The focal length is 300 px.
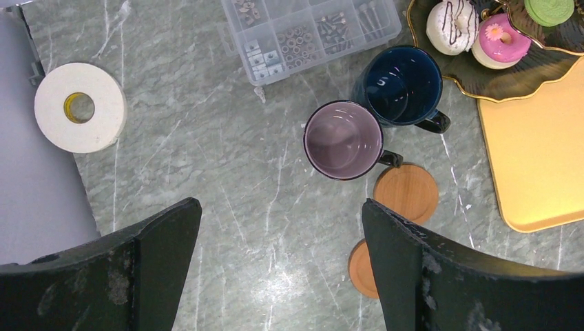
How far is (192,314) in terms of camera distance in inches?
16.77

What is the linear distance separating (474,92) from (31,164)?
58.7cm

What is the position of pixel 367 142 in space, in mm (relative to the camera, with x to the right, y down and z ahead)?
(95, -31, 369)

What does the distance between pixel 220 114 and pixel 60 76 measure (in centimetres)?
21.8

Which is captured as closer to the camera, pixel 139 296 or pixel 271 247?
pixel 139 296

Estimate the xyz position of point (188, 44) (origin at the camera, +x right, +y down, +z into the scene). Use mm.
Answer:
(-141, -168, 406)

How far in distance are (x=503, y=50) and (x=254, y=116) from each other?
0.332m

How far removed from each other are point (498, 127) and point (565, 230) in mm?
181

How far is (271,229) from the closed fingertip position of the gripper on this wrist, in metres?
0.281

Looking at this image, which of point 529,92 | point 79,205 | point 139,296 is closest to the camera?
point 139,296

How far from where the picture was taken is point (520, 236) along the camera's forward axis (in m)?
0.425

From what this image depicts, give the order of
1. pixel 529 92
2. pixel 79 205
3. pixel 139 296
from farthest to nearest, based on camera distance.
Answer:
1. pixel 79 205
2. pixel 529 92
3. pixel 139 296

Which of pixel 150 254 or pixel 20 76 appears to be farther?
pixel 20 76

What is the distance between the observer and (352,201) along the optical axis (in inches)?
16.53

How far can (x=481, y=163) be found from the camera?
41.9 centimetres

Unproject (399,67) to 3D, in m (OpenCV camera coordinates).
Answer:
(0.135, -0.125, 0.370)

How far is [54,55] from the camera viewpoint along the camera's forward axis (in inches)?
15.92

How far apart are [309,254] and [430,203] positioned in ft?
0.606

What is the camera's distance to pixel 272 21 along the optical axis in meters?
0.369

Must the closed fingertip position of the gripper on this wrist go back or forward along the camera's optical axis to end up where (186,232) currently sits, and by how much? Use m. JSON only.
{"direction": "back", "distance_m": 0.018}

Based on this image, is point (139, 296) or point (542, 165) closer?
point (139, 296)

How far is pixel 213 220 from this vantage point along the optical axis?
1.375 feet

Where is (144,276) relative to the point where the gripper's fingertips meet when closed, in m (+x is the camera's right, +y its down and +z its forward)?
(-0.040, 0.017, -0.056)

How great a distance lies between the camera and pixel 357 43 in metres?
0.371

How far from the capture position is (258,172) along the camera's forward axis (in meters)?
0.416

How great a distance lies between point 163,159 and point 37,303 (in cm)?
38.4

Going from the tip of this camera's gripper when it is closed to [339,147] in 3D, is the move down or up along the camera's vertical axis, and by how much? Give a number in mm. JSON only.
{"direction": "up", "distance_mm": 45}
